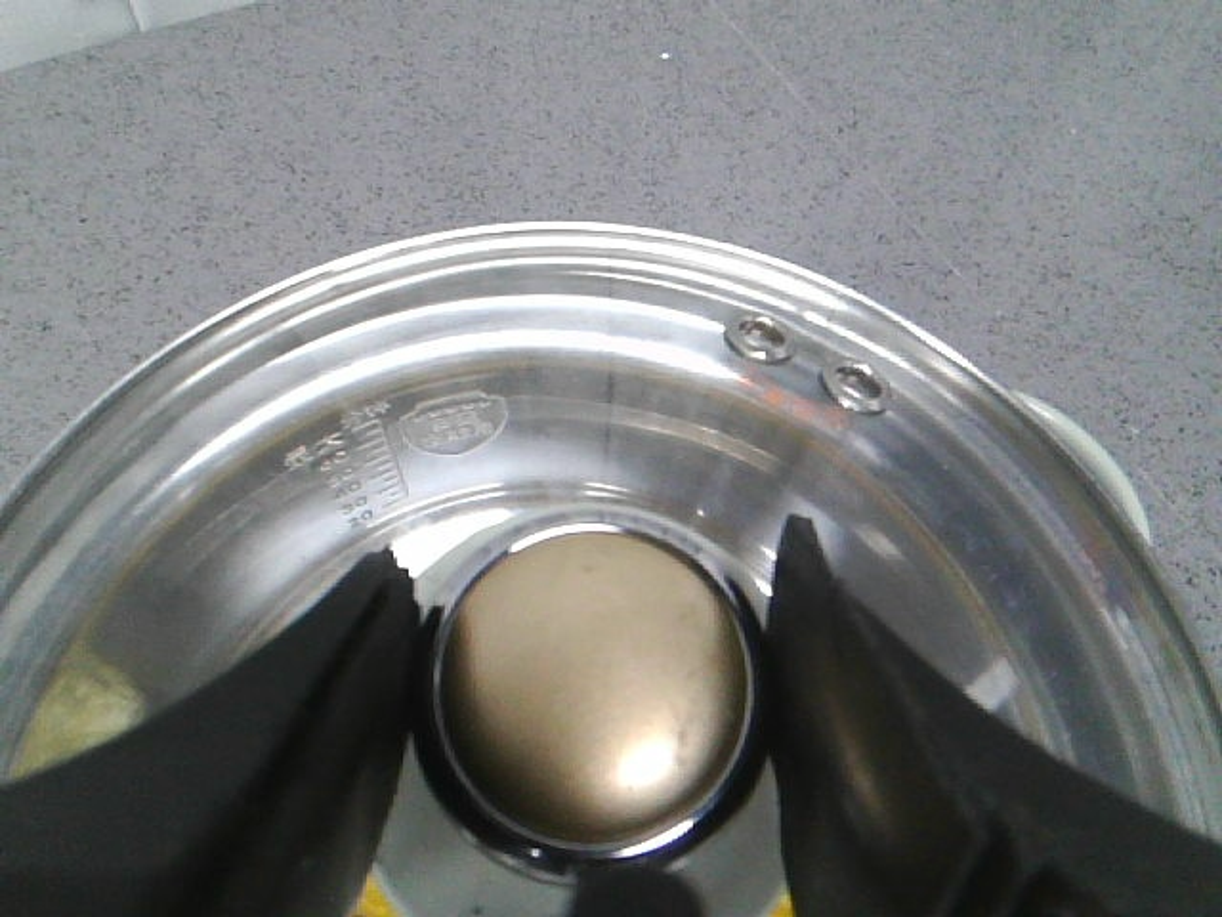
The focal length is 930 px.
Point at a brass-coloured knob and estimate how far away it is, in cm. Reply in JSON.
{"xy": [594, 690], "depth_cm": 10.5}
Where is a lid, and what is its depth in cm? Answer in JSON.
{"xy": [575, 352], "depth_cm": 16.2}
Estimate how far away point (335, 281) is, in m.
0.160
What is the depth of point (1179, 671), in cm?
13.8
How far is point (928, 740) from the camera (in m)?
0.079
